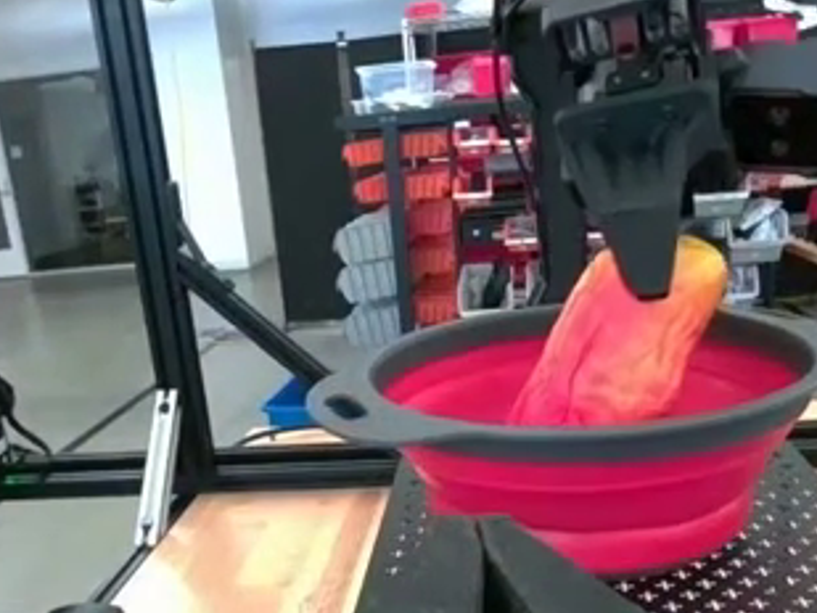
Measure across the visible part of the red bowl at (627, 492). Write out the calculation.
Actual size ≈ 15.3 cm
Edges: (355, 439), (778, 445)
Apparent size = √((778 − 355)² + (445 − 439)²) = 423 px
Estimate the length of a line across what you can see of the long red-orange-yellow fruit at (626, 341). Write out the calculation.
Actual size ≈ 5.1 cm
Edges: (564, 310), (682, 369)
Apparent size = √((682 − 564)² + (369 − 310)²) = 132 px
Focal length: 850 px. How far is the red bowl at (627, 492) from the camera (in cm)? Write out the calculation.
Distance from the camera = focal length × actual size ÷ apparent size = 850 × 15.3 ÷ 423 = 30.7 cm
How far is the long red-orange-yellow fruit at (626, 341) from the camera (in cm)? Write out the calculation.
Distance from the camera = focal length × actual size ÷ apparent size = 850 × 5.1 ÷ 132 = 32.8 cm
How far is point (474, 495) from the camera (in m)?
0.321
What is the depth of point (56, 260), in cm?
553.5
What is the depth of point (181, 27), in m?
5.050
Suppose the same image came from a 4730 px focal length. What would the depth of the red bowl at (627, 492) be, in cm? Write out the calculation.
Distance from the camera = focal length × actual size ÷ apparent size = 4730 × 15.3 ÷ 423 = 171.1 cm
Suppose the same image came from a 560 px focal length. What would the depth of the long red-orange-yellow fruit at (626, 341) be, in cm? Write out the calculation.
Distance from the camera = focal length × actual size ÷ apparent size = 560 × 5.1 ÷ 132 = 21.6 cm
